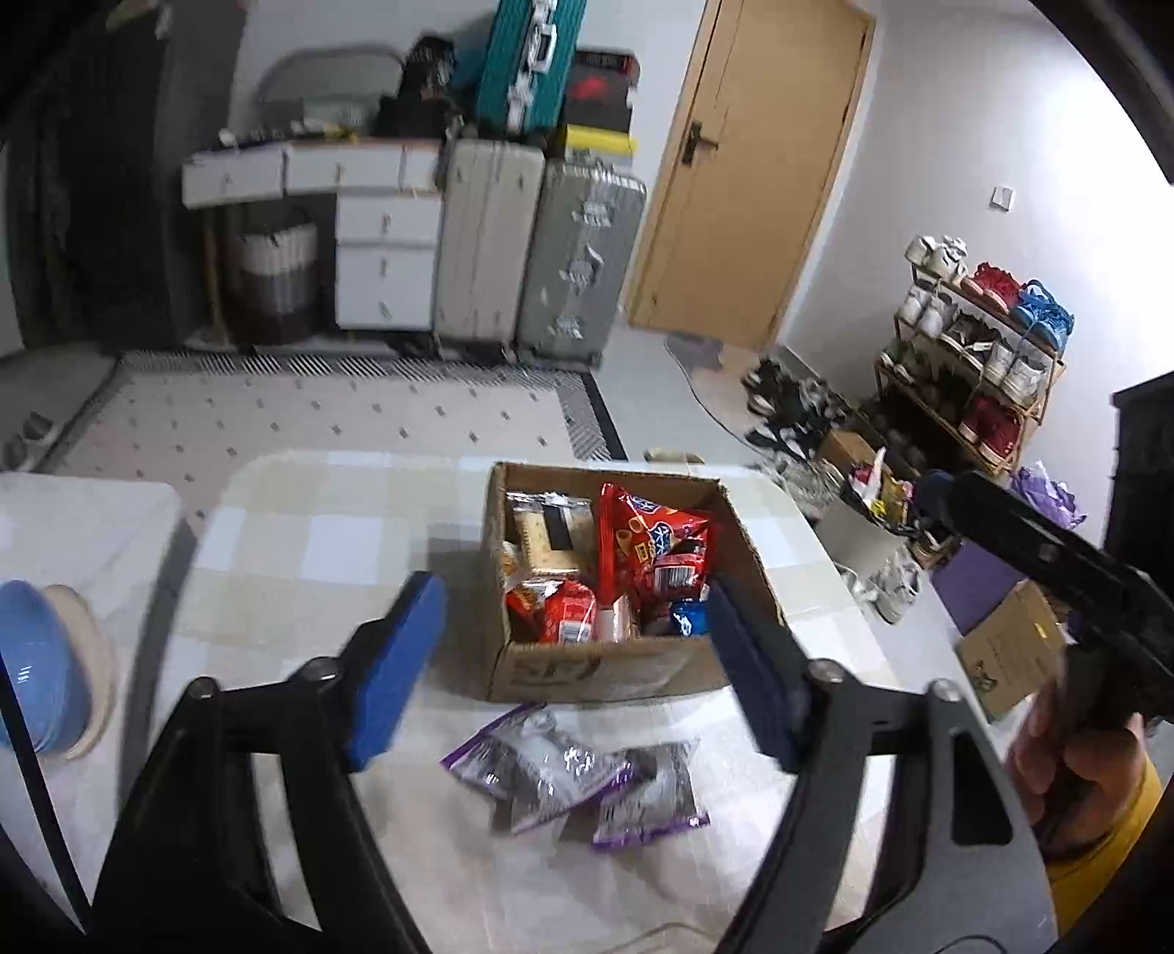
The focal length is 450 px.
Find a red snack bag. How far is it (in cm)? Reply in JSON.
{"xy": [569, 621], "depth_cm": 31.1}
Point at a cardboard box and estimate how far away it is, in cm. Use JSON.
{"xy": [642, 667], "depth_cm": 29.3}
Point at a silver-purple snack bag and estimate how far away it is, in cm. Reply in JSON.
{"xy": [658, 806], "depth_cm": 24.6}
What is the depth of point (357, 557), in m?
0.41
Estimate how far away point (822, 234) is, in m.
2.50
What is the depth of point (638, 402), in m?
1.95
